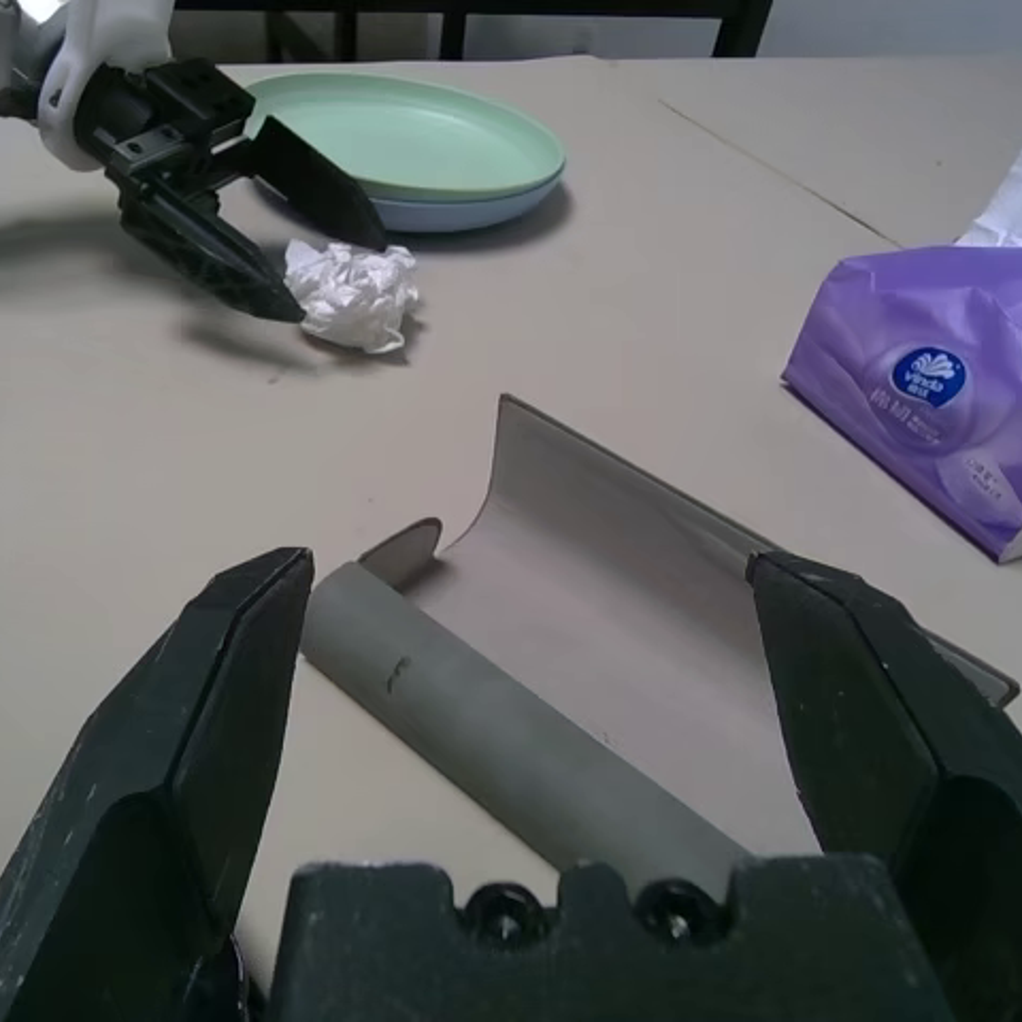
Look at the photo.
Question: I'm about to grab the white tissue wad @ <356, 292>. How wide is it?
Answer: Approximately 5.0 centimetres.

